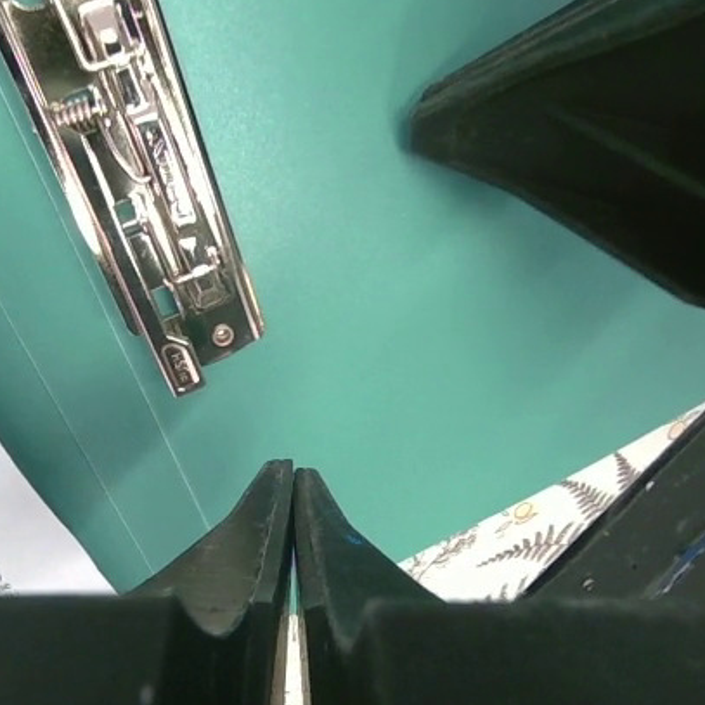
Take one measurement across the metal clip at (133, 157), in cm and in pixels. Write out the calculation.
Physical size ≈ 3.1 cm
Edge pixels: (65, 189), (195, 129)
Size in pixels = √((195 - 65)² + (189 - 129)²) = 143 px
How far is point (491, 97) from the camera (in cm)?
14.5
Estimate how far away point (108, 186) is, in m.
0.147
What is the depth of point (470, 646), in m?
0.031
